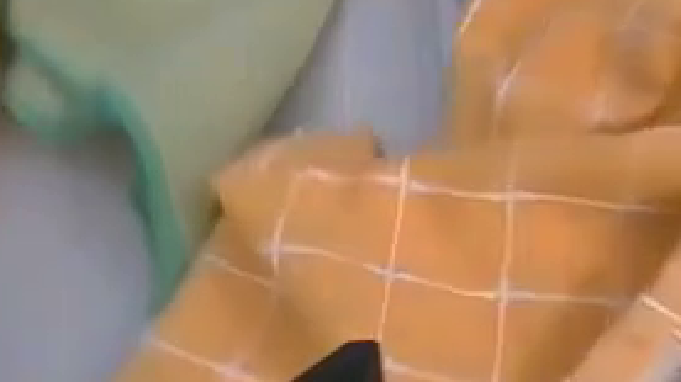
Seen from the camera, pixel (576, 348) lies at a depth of 218 mm.
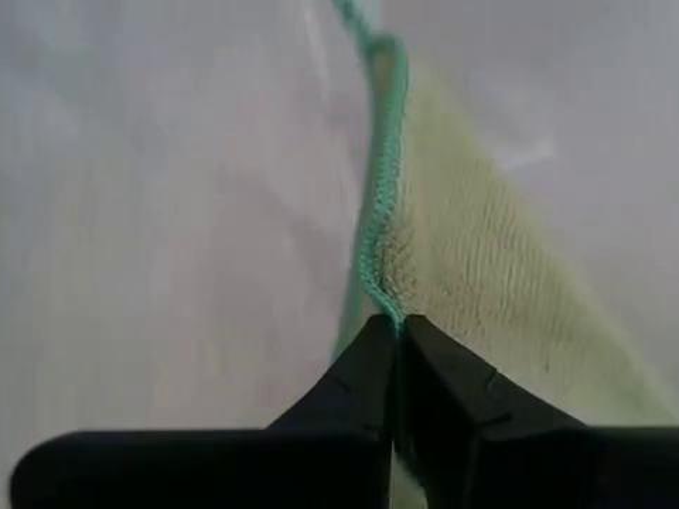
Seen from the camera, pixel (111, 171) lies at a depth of 209 mm.
